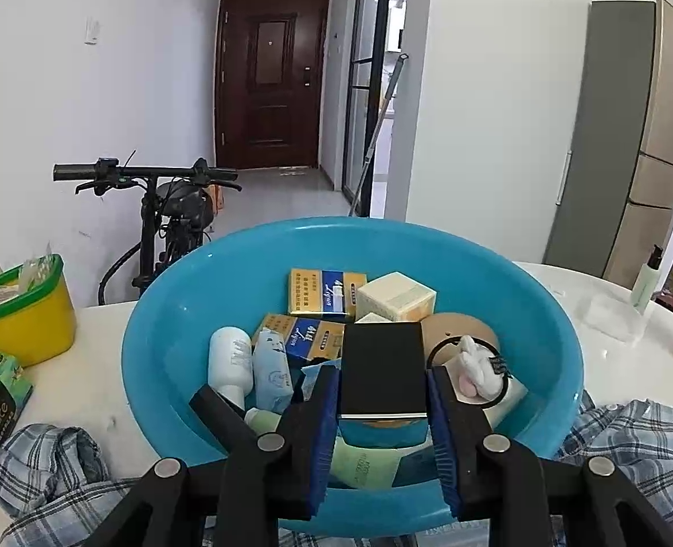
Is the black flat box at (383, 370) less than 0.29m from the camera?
yes
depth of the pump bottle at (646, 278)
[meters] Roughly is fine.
0.38
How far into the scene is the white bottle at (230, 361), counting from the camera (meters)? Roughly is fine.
0.28
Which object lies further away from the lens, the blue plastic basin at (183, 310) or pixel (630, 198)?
pixel (630, 198)
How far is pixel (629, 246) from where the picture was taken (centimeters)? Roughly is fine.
132
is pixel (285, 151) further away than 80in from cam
yes
